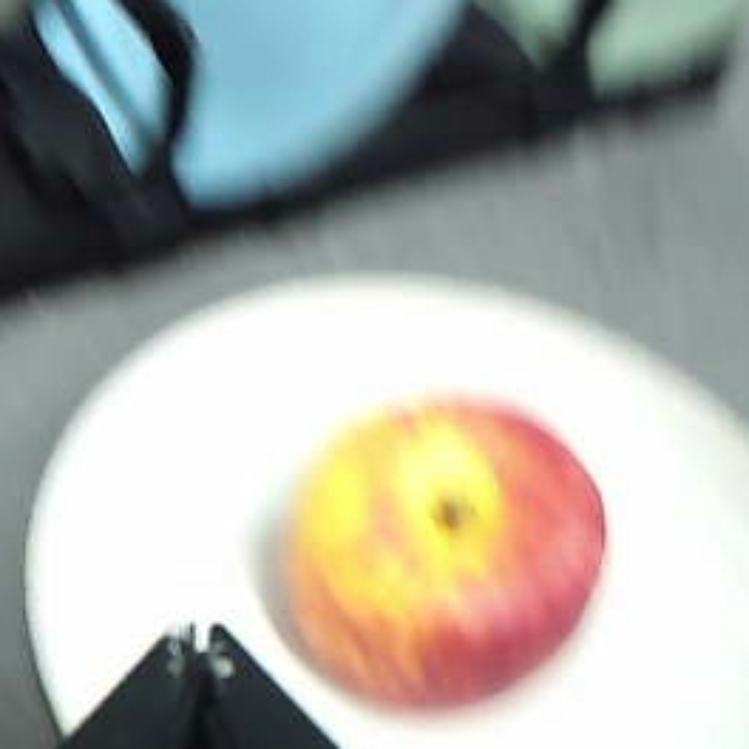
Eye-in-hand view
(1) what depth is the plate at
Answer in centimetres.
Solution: The depth is 31.2 centimeters.
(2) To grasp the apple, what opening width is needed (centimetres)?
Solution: About 7.2 centimeters, judging by the image.
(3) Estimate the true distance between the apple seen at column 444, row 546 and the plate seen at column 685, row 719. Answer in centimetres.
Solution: Straight line: 8.6 centimeters.
